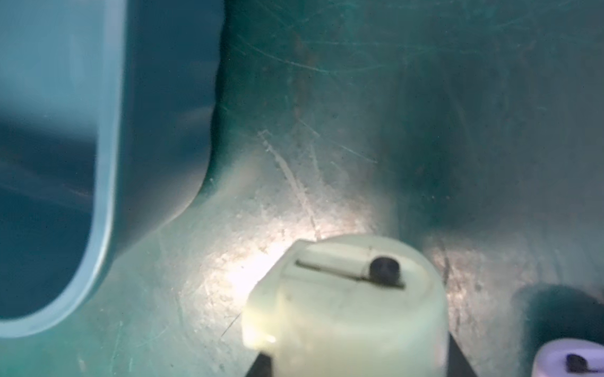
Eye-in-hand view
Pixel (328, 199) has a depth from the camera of 15 centimeters.
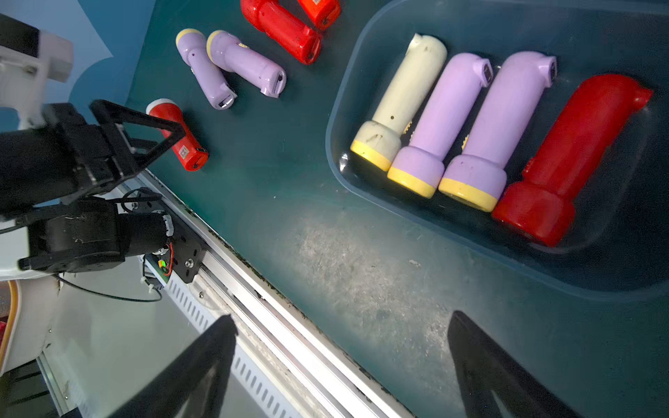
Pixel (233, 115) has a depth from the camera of 36 centimeters.
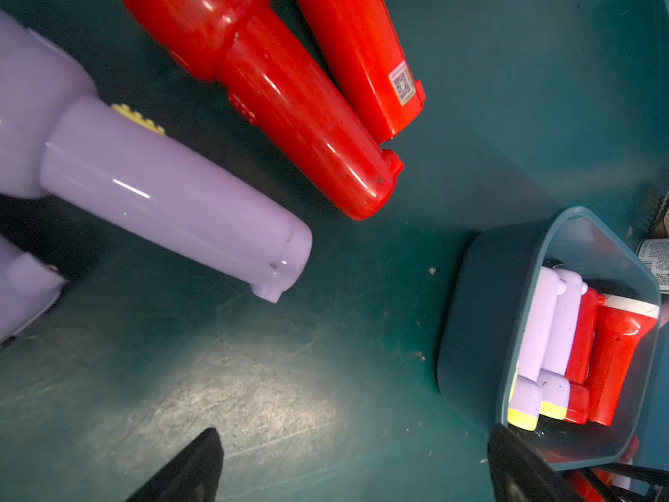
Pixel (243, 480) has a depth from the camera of 15 centimeters.
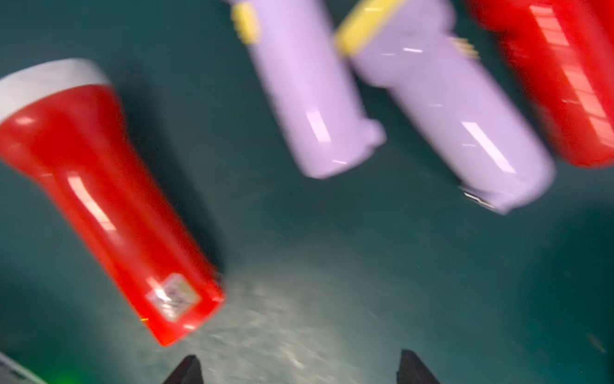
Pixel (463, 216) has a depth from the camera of 19 centimeters.
